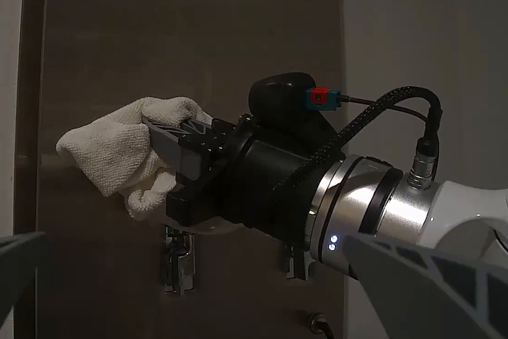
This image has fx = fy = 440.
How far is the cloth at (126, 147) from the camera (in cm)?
37.1
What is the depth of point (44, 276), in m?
0.353
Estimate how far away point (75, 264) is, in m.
0.362
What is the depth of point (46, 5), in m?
0.372
